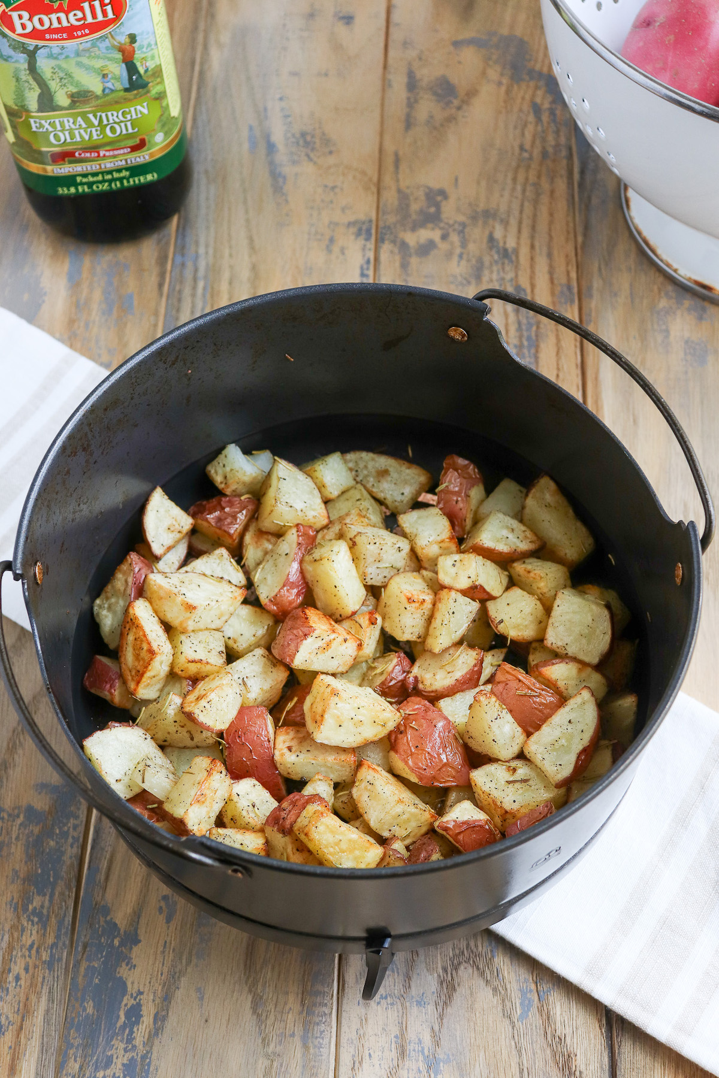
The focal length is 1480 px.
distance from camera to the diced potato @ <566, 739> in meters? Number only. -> 0.574
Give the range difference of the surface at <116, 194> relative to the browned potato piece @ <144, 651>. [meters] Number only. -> 0.155
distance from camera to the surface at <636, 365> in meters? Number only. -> 0.738
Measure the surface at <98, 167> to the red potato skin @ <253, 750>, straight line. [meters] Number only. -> 0.307
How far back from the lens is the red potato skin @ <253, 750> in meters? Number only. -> 0.580
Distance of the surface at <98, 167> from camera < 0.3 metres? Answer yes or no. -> no
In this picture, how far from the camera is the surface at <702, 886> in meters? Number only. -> 0.599
